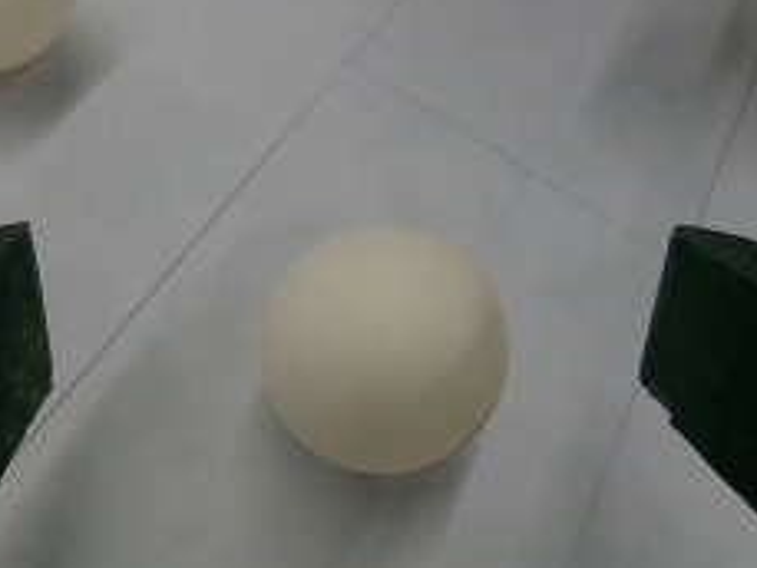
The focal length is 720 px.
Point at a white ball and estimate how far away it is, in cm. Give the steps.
Position in the image: (385, 338)
Opposite edges: (262, 351), (507, 351)
Size in the image = 507 - 262 = 245 px
Physical size: about 3.7 cm
Distance = focal length * physical size / size in the image = 720 * 3.7 / 245 = 10.9 cm
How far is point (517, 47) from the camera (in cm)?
18.8
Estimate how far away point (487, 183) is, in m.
0.165
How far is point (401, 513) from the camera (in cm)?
12.7
